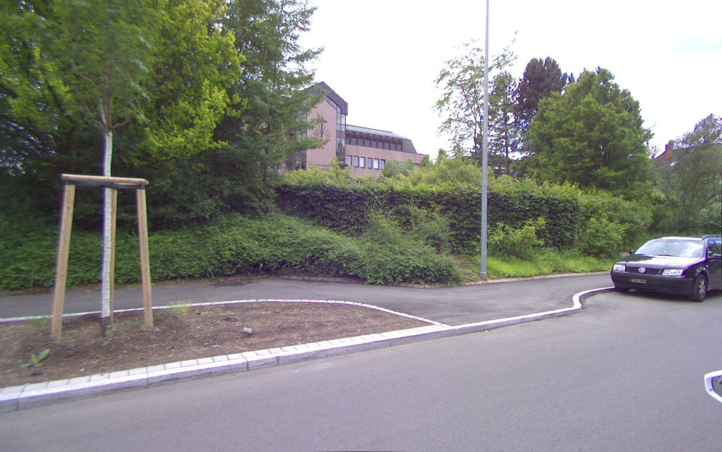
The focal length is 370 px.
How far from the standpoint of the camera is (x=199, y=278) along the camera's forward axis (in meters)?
8.36

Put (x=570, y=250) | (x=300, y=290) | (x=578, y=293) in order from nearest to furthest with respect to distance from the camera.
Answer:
(x=300, y=290)
(x=578, y=293)
(x=570, y=250)

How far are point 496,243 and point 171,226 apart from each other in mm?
9193

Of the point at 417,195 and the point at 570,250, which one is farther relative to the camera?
the point at 570,250

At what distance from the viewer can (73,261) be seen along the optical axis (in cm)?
740

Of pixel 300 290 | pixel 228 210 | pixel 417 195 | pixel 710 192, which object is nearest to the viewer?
pixel 300 290

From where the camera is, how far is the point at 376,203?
12.0m

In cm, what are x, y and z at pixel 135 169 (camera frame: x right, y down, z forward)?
(-529, -131, 856)

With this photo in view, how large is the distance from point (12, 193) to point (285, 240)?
6092mm

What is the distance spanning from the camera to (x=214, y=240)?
887 cm

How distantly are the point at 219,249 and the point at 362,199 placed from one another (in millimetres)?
4542

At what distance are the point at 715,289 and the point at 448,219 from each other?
7.08 metres

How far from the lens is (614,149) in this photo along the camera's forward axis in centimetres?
2282

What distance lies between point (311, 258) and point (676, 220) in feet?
101

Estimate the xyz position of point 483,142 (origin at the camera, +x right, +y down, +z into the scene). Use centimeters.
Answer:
(315, -217, 974)

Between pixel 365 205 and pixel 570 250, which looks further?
pixel 570 250

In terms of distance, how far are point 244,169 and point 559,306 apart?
9757 millimetres

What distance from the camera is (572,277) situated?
10.6m

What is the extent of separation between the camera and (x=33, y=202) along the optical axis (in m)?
8.50

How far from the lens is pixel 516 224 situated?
1210 cm

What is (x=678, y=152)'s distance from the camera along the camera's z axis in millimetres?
27191

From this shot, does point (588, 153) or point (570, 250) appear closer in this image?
point (570, 250)

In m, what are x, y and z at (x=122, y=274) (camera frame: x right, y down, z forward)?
(-4.99, 0.91, 7.67)
